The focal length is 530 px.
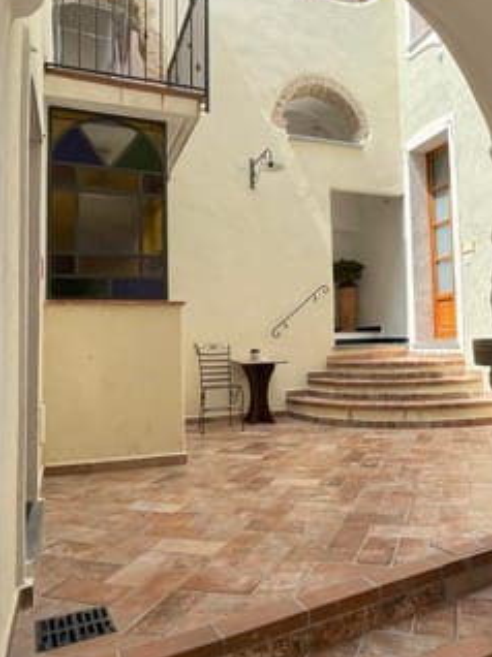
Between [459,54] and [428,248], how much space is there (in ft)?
17.3

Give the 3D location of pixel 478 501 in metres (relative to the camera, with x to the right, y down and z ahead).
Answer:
(1.25, 0.91, 2.70)

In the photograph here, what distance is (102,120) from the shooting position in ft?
16.4

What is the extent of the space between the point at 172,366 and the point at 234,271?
8.67ft

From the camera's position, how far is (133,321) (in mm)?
4223

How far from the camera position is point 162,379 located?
13.9 ft

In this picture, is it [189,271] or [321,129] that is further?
[321,129]

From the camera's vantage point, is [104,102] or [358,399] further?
[358,399]

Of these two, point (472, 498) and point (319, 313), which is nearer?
point (472, 498)

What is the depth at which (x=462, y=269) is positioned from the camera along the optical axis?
5.99 metres

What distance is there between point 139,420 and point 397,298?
543 centimetres

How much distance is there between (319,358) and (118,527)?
4.47 meters

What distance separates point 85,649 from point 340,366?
5422 mm

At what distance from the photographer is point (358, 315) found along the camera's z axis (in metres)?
9.10

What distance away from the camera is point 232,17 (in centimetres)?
687

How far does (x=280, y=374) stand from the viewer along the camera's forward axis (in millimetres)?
6733

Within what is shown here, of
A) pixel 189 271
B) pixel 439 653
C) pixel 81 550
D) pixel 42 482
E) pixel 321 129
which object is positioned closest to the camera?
pixel 439 653

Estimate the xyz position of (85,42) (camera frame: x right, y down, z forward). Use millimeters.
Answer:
(-1938, -3609, 6763)

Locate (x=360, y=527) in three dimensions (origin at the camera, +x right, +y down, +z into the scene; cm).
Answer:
(55, 92, 245)

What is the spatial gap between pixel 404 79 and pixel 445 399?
4889 mm

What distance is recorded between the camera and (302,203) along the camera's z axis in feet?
22.8

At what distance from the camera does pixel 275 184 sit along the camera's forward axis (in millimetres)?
6855

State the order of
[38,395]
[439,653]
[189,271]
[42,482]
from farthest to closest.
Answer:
[189,271] → [42,482] → [38,395] → [439,653]
